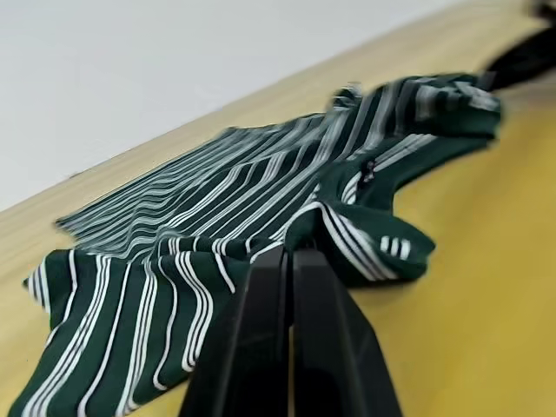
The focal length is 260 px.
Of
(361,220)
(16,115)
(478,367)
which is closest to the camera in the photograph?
(478,367)

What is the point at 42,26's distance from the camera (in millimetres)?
483

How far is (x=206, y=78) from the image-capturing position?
634mm

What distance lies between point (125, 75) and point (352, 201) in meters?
0.646

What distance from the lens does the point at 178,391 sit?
0.100 m

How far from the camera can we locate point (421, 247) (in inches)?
4.42

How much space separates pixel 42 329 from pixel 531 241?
0.264 m

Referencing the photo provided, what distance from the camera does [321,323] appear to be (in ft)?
0.200

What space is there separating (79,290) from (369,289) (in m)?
0.169

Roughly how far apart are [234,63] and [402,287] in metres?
0.704

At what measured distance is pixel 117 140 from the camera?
60.4 cm

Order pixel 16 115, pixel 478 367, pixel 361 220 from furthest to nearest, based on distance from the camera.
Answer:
pixel 16 115 > pixel 361 220 > pixel 478 367

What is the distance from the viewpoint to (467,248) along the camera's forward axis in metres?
0.118

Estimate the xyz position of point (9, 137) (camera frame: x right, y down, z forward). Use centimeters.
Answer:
(-54.9, -17.4, 51.8)

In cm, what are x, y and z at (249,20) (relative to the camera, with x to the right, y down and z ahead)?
(-8.1, -48.3, 62.2)

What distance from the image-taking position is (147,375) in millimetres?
107

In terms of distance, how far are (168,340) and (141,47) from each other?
0.666 m

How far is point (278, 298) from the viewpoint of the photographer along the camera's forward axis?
68 millimetres

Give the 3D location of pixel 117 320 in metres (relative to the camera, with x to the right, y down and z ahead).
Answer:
(-0.085, 0.049, 0.135)

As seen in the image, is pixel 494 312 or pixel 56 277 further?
pixel 56 277

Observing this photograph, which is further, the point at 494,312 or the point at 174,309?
the point at 174,309

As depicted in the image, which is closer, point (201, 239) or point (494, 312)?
point (494, 312)

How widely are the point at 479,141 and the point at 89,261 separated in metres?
0.267
